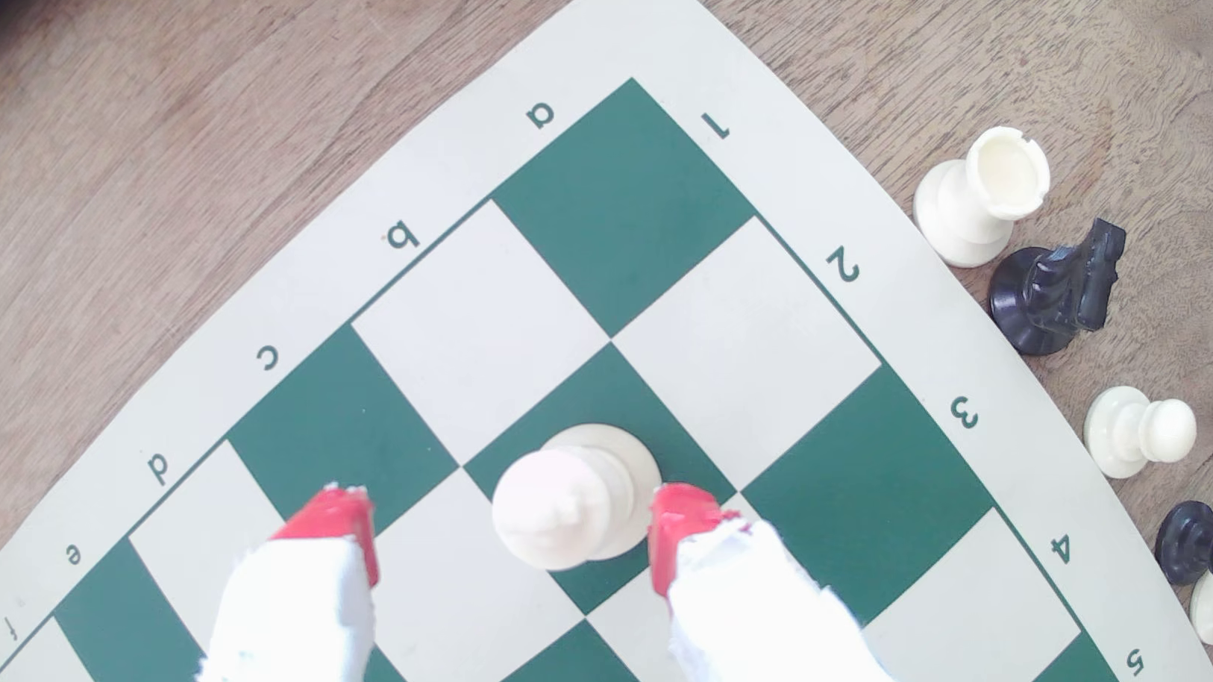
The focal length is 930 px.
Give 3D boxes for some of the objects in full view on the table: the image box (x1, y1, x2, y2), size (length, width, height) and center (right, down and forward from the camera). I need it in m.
black chess pawn: [989, 218, 1126, 355], [0.020, 0.015, 0.038], [0.082, -0.009, 0.151] m
white chess pawn: [1083, 386, 1197, 478], [0.018, 0.015, 0.030], [0.104, 0.017, 0.149] m
white chess pawn: [913, 127, 1050, 268], [0.019, 0.019, 0.033], [0.069, -0.025, 0.156] m

